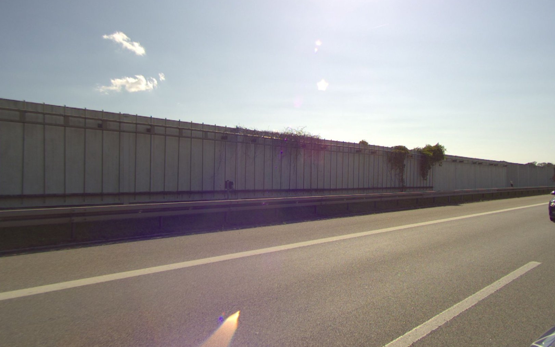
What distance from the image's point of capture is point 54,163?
28.1 feet

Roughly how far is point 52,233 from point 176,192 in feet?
12.6

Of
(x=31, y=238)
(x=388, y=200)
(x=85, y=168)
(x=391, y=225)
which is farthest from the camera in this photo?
(x=388, y=200)

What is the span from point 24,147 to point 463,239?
10.9 meters

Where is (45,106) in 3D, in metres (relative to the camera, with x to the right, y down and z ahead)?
(-5.85, -1.62, 8.48)

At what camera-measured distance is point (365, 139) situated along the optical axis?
17.8 m

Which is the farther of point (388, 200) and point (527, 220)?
point (388, 200)

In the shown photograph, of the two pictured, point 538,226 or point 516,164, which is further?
point 516,164

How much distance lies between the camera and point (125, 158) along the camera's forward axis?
9.75 metres

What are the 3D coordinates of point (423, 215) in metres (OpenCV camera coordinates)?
(5.65, 1.58, 13.35)

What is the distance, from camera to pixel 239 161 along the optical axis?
12.4m

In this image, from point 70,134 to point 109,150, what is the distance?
1.04m

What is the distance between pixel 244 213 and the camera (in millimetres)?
11367

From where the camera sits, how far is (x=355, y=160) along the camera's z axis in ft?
55.9

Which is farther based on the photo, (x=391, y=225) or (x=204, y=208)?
(x=391, y=225)

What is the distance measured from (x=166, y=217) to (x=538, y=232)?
422 inches

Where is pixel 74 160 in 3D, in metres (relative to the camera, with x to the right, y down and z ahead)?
(-5.36, -0.33, 8.89)

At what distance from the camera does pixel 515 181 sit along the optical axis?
1379 inches

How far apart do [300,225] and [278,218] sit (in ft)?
3.92

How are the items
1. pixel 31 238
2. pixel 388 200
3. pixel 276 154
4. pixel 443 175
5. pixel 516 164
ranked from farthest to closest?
1. pixel 516 164
2. pixel 443 175
3. pixel 388 200
4. pixel 276 154
5. pixel 31 238

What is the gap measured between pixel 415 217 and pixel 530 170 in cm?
3460

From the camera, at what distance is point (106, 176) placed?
942cm

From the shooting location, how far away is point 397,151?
19.3 meters
